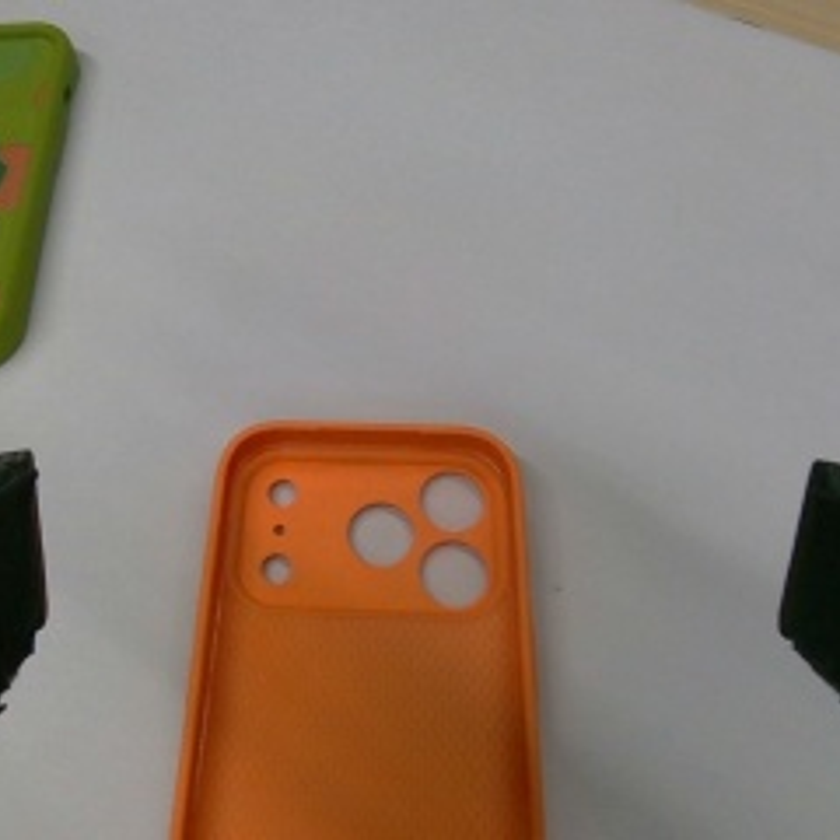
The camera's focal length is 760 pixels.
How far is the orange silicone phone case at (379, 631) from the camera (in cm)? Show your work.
Actual span ≈ 7.6 cm
Edge pixels: (201, 631), (530, 631)
Span in pixels = 530 - 201 = 329 px
Depth = focal length × actual span / span in pixels = 760 × 7.6 / 329 = 17.6 cm
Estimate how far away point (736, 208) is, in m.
0.238
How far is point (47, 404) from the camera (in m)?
0.214
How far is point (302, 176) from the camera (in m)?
0.253
